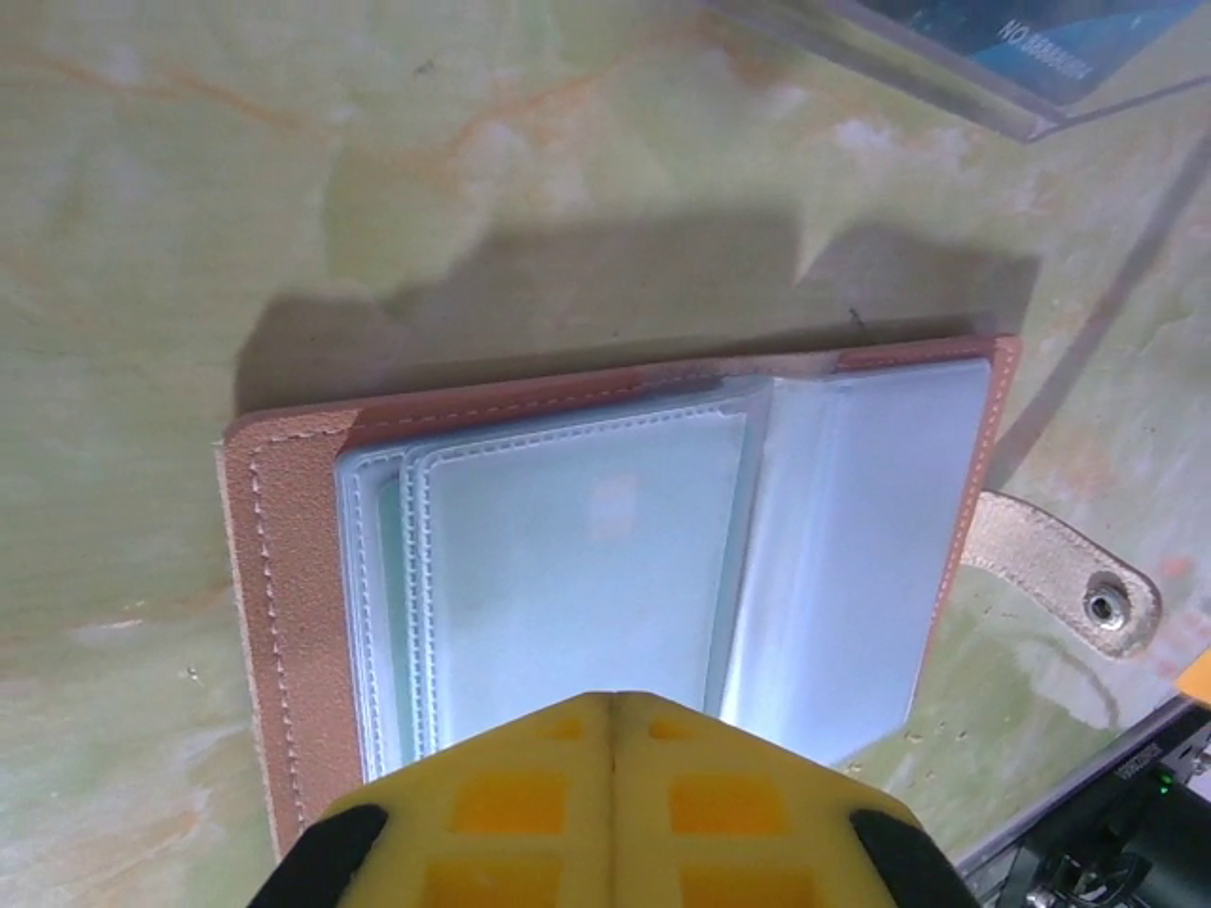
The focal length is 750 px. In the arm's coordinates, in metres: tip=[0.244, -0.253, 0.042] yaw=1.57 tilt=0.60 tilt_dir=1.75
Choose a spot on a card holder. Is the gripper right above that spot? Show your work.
Card holder: at (568, 547)
Going straight down, the gripper lands at: (543, 611)
Error right in the image ≈ 0.004 m
Error up in the image ≈ 0.009 m
Image right, in the arm's axes = (cos(yaw), sin(yaw)) = (cos(1.57), sin(1.57)) = (0.001, 1.000)
Image up, in the arm's axes = (-sin(yaw), cos(yaw)) = (-1.000, 0.001)
Move = error right × image right + error up × image up = 0.004 × (0.001, 1.000) + 0.009 × (-1.000, 0.001) = (-0.009, 0.004) m
Target = tip + move = (0.244, -0.253) + (-0.009, 0.004) = (0.235, -0.249) m
Length of the move = √((-0.009)² + 0.004²) = 0.010 m
Lined up (within 0.02 m)? 0.010 < 0.02, so yes
